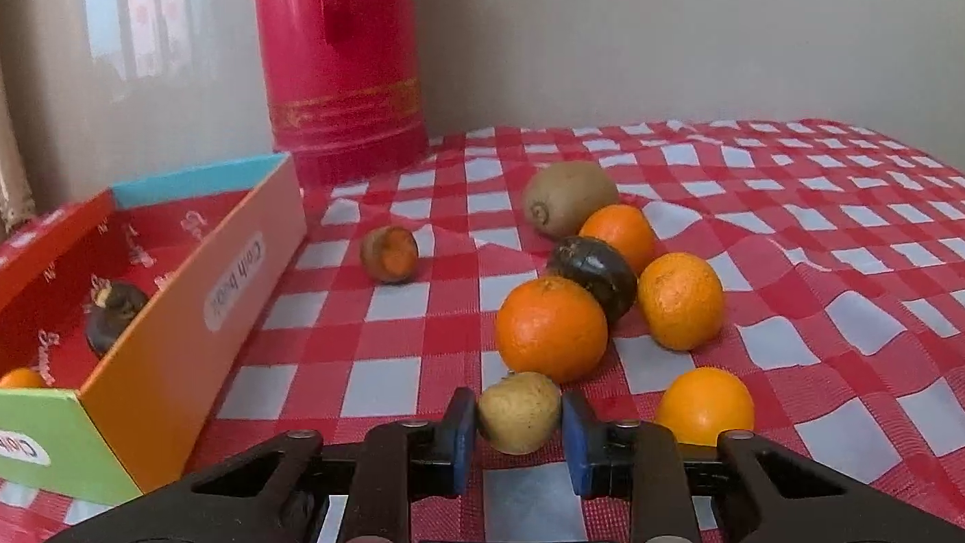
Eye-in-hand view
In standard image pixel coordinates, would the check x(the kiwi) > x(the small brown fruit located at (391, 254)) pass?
Yes

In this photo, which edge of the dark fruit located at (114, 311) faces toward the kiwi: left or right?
Right

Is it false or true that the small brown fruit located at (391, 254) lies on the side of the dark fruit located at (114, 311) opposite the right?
False

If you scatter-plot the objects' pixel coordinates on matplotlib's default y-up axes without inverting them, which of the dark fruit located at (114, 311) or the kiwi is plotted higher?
The dark fruit

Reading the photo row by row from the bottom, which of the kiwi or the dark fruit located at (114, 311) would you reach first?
The dark fruit

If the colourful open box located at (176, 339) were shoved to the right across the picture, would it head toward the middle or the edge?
The middle

